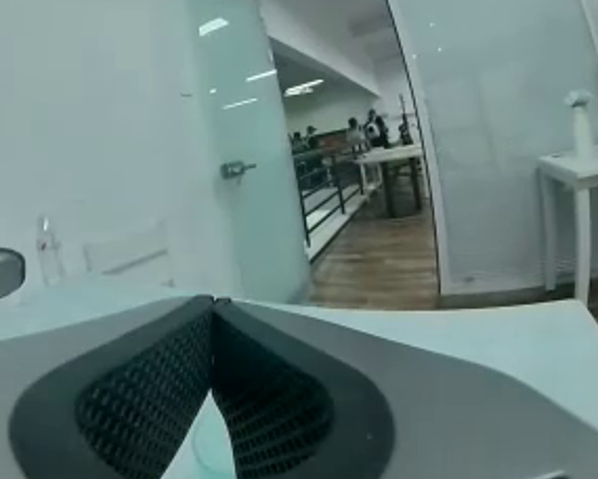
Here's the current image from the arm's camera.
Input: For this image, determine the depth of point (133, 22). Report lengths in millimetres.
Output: 964 mm.
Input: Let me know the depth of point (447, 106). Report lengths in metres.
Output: 1.688 m.
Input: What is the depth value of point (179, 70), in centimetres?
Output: 123.1 cm.
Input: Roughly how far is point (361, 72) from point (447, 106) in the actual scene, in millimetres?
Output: 1644 mm.
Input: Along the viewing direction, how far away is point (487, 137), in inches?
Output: 65.8 in.
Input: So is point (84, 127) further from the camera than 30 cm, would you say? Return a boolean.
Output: True
